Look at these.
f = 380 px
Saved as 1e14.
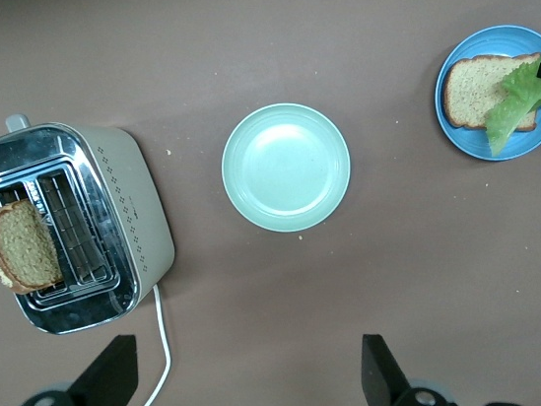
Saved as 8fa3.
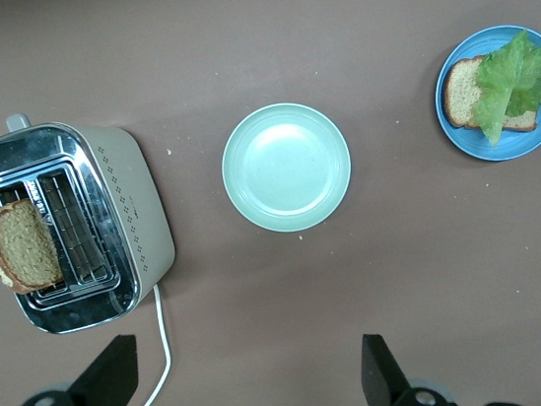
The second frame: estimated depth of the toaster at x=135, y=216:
0.50 meters
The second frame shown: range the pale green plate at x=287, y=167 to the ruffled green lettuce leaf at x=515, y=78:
0.35 meters
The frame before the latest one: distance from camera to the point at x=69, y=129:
0.44 meters
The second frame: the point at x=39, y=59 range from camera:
0.60 meters
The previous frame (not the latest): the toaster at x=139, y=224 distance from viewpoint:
0.51 meters
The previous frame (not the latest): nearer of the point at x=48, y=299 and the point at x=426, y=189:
The point at x=48, y=299
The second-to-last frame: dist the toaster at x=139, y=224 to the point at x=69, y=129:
0.14 meters
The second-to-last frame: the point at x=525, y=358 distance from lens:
0.65 meters
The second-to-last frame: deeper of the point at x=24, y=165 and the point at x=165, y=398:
The point at x=165, y=398
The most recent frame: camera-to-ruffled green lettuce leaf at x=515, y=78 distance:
0.54 meters
